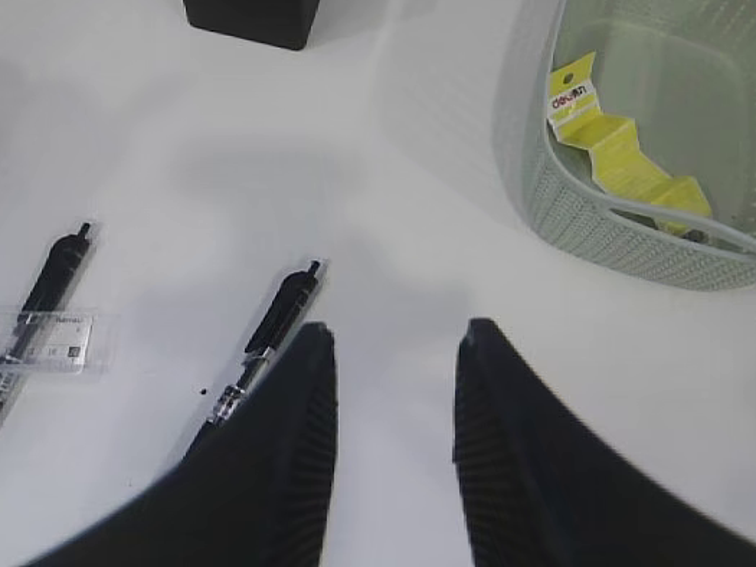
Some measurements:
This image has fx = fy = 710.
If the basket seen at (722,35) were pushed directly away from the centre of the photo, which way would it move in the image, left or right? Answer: Right.
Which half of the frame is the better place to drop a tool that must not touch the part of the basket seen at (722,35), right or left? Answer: Left.
